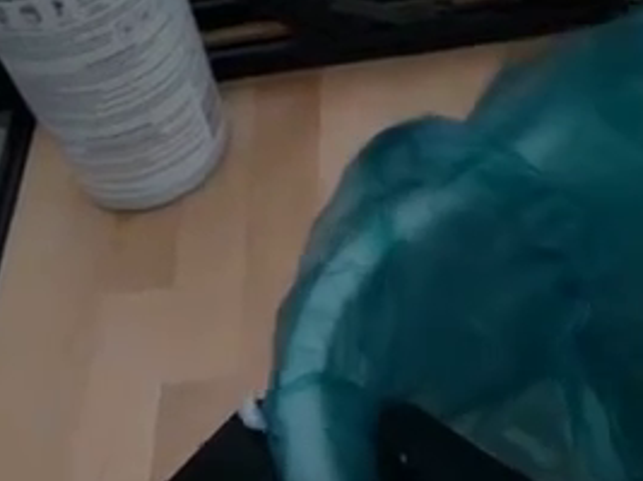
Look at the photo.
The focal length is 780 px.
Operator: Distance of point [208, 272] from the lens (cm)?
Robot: 46.4
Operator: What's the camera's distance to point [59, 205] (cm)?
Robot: 52.2
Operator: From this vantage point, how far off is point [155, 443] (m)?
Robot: 0.402
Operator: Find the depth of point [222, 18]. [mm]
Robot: 548
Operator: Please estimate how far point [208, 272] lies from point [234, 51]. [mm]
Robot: 166
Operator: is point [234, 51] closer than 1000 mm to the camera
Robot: Yes
